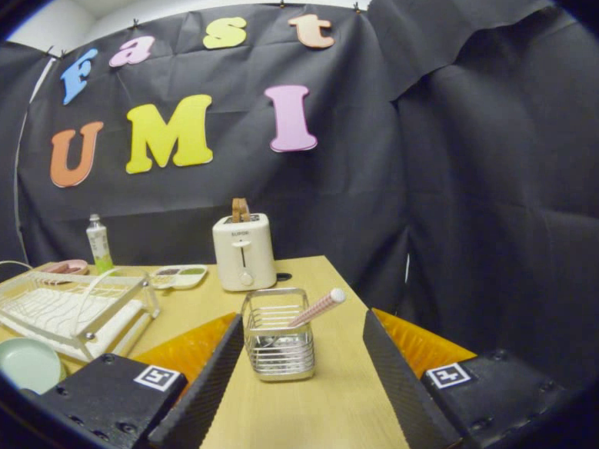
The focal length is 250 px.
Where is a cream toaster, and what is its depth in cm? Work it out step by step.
Location: (244, 251)
Endpoints: (215, 256), (272, 248)
Size in the image = √((272 − 215)² + (256 − 248)²) = 58 px
Real size ≈ 11.8 cm
Distance = focal length × real size ÷ size in the image = 250 × 11.8 ÷ 58 = 50.9 cm
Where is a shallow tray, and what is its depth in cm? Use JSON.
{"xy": [179, 275], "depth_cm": 56.6}
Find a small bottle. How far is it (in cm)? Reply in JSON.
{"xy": [98, 242], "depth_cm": 49.6}
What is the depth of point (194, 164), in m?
0.76
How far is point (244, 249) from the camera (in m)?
0.47
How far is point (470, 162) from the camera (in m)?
0.53
